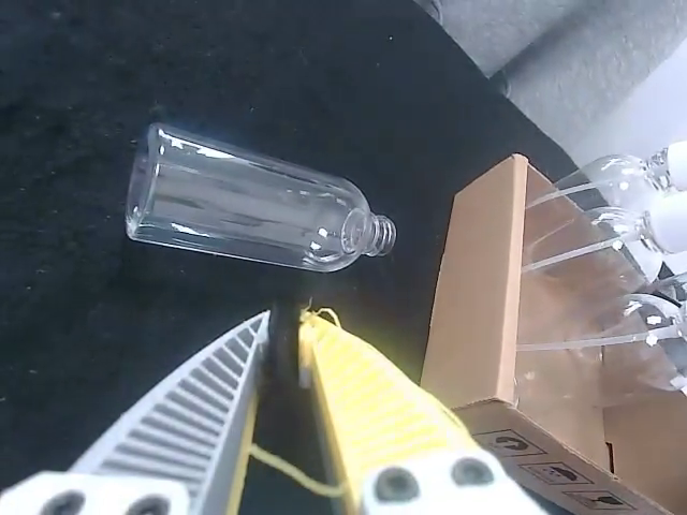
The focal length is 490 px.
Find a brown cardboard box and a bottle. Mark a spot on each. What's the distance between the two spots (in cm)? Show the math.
Brown cardboard box: pixel (561, 444), depth ≈ 19.2 cm
Bottle: pixel (204, 195), depth ≈ 17.6 cm
Offset across the image ≈ 16.7 cm
Depth offset = 19.2 − 17.6 = 1.6 cm
Straight-line distance = √(offset across the image² + depth offset²) = √(16.7² + 1.6²) = 16.8 cm
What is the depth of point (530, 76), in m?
0.546
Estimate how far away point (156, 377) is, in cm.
17.4
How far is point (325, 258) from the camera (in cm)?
21.4
